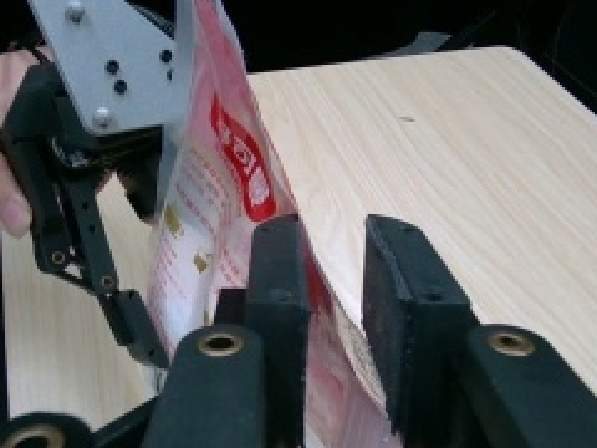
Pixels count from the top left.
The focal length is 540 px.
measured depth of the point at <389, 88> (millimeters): 580
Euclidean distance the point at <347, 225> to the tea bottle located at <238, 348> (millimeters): Not in this picture
